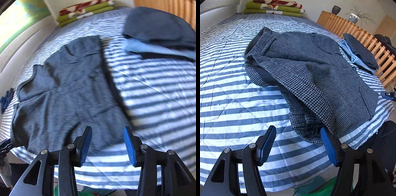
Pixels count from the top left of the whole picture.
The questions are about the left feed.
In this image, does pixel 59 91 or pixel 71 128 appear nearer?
pixel 71 128

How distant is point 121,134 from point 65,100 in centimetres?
15.7

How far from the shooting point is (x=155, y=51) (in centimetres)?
19.5

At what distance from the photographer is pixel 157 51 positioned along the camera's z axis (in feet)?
0.62

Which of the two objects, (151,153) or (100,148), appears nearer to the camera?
(151,153)

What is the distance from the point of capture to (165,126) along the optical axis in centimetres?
12.9

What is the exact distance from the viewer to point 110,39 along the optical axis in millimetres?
312

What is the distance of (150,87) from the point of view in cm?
17.6

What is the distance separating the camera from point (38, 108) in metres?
0.24

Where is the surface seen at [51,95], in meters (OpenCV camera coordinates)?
(-0.136, -0.009, 0.247)

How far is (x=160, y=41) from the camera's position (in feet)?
0.52

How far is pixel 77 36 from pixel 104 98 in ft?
1.58

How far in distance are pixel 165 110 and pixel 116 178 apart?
158 millimetres

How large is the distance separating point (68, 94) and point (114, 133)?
148 millimetres

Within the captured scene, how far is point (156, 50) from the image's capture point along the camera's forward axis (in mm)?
188

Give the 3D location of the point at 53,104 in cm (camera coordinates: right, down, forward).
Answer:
(-12.2, 1.7, 22.9)

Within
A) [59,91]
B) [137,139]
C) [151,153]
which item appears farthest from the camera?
[59,91]
